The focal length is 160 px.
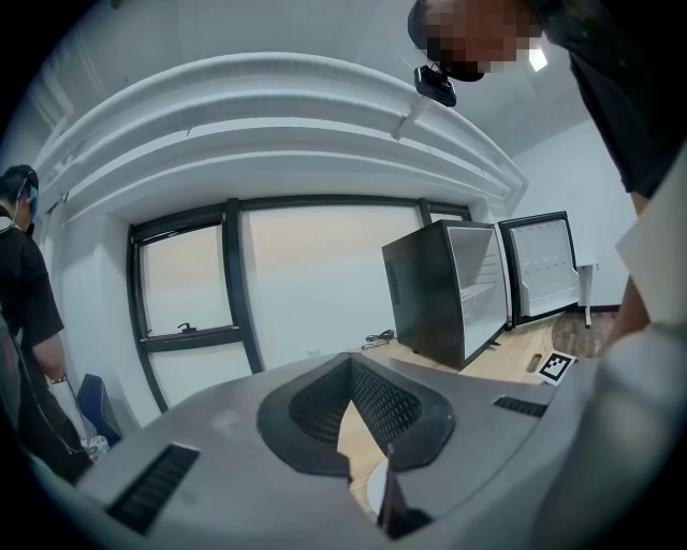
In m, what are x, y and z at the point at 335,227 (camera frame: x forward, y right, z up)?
(1.198, -0.078, 0.362)

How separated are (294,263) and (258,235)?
324mm

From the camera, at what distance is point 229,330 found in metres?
0.853

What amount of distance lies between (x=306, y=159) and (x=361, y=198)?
555 mm

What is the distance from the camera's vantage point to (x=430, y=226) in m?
0.450

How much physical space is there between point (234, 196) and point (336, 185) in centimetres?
70.5

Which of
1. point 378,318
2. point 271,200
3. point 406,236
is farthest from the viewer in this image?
point 378,318

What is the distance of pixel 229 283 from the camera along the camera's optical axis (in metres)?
0.881

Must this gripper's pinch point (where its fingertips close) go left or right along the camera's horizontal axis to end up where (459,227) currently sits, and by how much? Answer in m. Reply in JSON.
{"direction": "right", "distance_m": 0.357}

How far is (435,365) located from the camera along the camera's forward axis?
19.31 inches

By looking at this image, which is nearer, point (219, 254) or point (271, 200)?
point (219, 254)

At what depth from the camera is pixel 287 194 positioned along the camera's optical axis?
1.059 m

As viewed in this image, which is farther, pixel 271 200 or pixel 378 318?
pixel 378 318

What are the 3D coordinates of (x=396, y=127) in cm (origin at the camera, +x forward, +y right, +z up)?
(78.5, 31.9, 92.8)

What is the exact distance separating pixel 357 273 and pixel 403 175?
839mm

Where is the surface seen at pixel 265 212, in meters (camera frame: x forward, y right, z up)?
(1.051, -0.572, 0.450)

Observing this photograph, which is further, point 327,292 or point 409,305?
point 327,292

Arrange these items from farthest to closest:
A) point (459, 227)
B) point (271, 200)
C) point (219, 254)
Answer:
point (271, 200)
point (219, 254)
point (459, 227)

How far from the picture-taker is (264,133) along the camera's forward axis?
693 millimetres

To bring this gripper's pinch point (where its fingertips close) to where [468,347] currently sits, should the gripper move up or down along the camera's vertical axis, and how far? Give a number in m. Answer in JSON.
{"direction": "down", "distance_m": 0.197}

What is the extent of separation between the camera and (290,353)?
0.999 metres

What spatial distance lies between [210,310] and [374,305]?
3.762 feet

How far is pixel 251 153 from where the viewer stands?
0.754 m

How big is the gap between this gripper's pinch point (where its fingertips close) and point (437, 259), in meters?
0.447

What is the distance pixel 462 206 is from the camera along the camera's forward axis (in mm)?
1736

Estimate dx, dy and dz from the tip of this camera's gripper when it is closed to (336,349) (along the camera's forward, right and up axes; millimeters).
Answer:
(980, -73, -478)

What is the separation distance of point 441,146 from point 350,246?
1090 mm
